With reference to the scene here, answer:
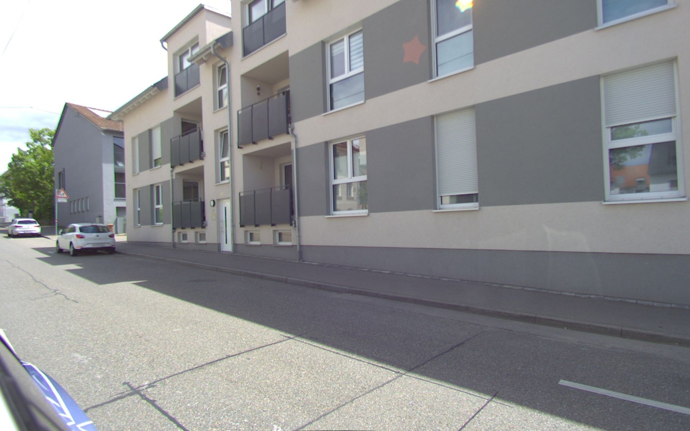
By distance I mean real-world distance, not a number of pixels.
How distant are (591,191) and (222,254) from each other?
39.8 feet

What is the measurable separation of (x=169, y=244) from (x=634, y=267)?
57.8ft

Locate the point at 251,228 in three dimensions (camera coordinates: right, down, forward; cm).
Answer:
(-315, 50, 1285)

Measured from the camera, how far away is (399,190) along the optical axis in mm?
8711

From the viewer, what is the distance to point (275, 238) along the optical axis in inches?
476

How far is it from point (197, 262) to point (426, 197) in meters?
8.45

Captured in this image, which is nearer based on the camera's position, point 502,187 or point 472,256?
point 502,187

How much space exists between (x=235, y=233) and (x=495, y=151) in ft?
31.7

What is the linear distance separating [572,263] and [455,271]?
2192mm

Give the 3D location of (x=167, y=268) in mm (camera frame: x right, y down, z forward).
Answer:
(-5730, 1766, 11918)

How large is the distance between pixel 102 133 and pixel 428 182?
3260 centimetres

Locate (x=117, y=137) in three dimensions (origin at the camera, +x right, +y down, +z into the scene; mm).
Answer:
(-19684, -6646, 31807)

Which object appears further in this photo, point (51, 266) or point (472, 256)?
point (51, 266)

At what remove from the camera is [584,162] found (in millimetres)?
6241

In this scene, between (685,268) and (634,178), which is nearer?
(685,268)

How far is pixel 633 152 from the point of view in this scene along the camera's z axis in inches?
238

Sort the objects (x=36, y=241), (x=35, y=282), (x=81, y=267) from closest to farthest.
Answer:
(x=35, y=282)
(x=81, y=267)
(x=36, y=241)

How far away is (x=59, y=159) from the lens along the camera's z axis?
42.0 meters

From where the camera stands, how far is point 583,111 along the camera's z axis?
622 centimetres

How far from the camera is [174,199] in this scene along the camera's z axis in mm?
17114

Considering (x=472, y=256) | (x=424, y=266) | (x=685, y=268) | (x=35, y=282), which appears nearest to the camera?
(x=685, y=268)

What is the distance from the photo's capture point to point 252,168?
1357 cm

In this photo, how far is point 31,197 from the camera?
47564 mm
